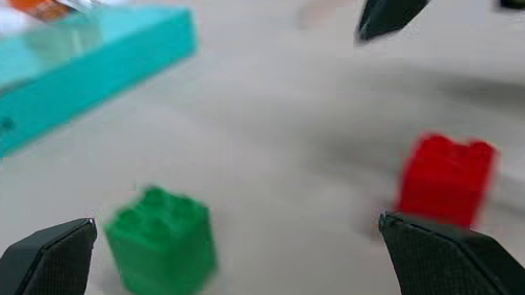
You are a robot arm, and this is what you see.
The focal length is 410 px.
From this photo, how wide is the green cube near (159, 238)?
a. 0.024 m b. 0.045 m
b
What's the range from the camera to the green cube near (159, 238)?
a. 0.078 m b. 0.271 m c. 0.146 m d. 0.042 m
c
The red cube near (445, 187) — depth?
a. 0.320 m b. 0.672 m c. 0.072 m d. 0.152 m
d
